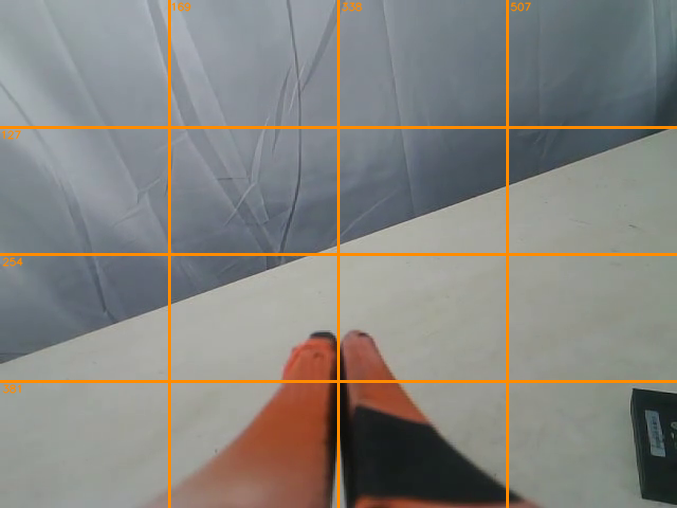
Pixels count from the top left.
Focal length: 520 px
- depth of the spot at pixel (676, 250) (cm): 60.6
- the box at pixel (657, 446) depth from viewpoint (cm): 38.7
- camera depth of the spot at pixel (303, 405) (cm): 8.4
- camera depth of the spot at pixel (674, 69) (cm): 92.5
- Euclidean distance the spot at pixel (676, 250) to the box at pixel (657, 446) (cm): 30.1
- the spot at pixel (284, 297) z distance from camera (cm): 65.6
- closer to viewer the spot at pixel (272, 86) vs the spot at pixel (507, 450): spot at pixel (507, 450)
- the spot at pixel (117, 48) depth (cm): 63.1
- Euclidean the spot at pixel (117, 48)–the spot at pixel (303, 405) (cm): 65.3
